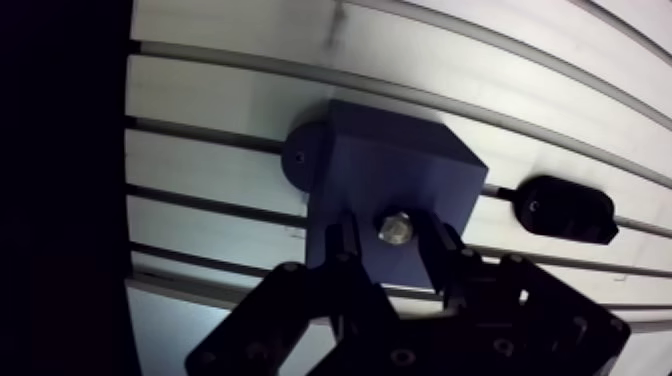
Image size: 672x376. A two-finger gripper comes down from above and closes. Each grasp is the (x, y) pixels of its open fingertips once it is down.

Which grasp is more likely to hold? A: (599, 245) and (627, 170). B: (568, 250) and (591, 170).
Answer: B

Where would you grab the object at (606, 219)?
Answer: [[560, 242], [584, 179]]

